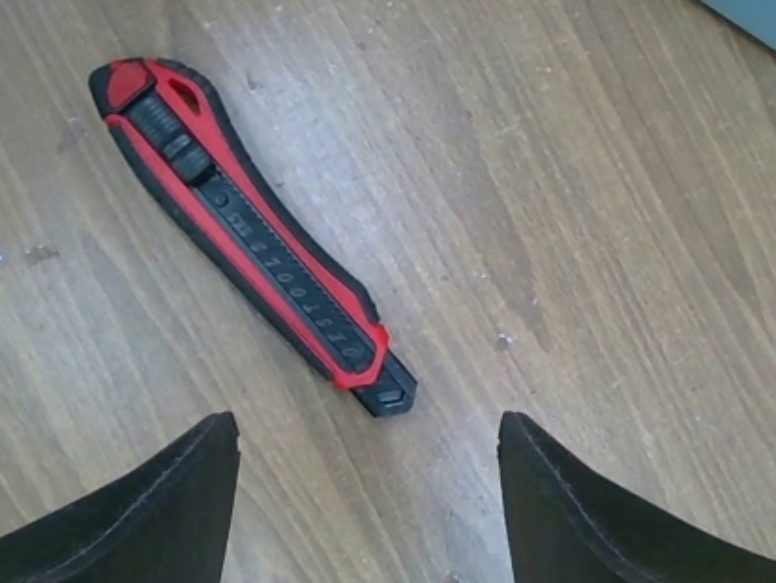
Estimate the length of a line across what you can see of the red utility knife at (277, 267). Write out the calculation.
True span ≈ 15.6 cm
Edge pixels: (121, 60), (388, 414)
Span in pixels = √((388 - 121)² + (414 - 60)²) = 443 px
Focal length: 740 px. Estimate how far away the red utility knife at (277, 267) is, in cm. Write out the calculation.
Depth = focal length · true span / span in pixels = 740 · 15.6 / 443 = 26.1 cm
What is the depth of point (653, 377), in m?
0.280
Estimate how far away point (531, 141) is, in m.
0.280
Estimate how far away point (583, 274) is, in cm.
28.0
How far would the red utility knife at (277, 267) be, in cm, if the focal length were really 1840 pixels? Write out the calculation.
Depth = focal length · true span / span in pixels = 1840 · 15.6 / 443 = 64.8 cm
